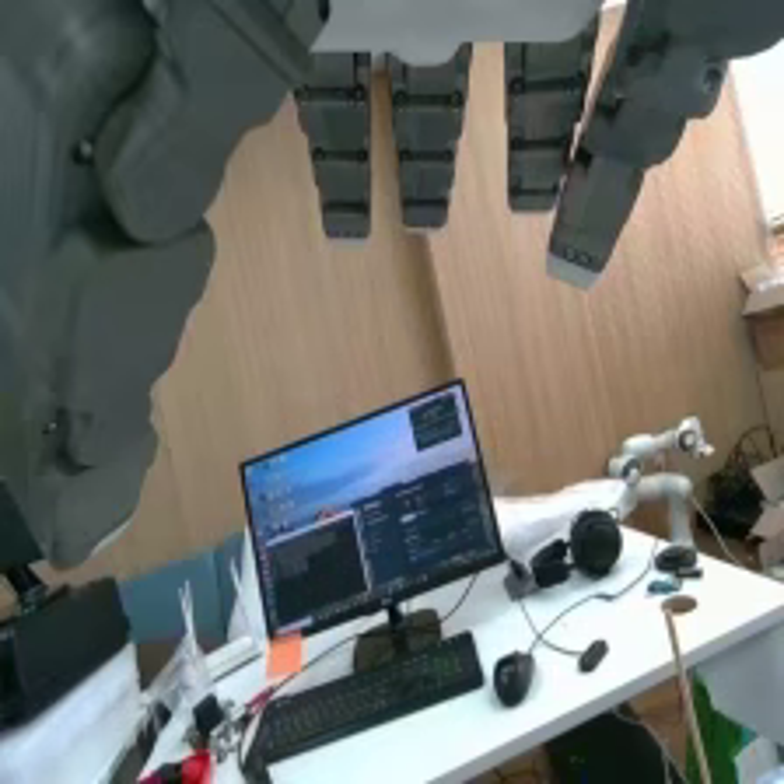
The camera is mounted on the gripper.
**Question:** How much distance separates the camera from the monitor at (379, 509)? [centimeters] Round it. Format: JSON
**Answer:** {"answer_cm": 108}

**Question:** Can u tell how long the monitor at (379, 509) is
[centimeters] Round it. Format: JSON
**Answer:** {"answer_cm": 53}

